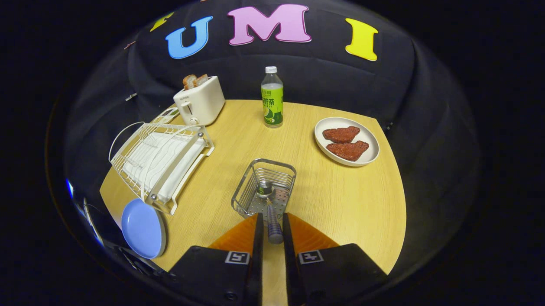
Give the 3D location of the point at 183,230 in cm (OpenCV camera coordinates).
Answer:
(-19.0, 18.2, 21.0)

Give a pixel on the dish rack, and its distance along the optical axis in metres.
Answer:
[160,159], 0.355 metres

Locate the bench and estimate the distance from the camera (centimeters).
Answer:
(331, 201), 26.2 centimeters

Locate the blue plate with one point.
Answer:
(142, 228)

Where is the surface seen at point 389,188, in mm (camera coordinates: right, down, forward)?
(302, 100, 263)

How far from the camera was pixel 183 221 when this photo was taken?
22.6 cm

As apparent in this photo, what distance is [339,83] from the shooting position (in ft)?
1.646

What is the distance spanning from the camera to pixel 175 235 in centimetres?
19.7

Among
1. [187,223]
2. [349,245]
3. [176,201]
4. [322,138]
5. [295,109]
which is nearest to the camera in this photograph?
[349,245]

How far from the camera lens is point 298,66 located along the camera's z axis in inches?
18.84

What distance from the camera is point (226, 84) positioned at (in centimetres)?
60.2

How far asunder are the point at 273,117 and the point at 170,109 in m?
0.621

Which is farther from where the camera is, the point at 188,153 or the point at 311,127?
the point at 311,127

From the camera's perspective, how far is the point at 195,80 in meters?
0.384

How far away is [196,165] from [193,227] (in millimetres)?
180

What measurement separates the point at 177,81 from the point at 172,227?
0.854 meters

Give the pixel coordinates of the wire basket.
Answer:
(250,193)

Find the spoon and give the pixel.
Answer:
(270,213)

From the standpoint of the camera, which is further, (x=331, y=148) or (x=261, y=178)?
(x=331, y=148)

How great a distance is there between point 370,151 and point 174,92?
1066mm

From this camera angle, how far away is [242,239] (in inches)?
3.39

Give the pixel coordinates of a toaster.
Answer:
(199,101)

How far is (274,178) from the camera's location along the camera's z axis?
0.262 m
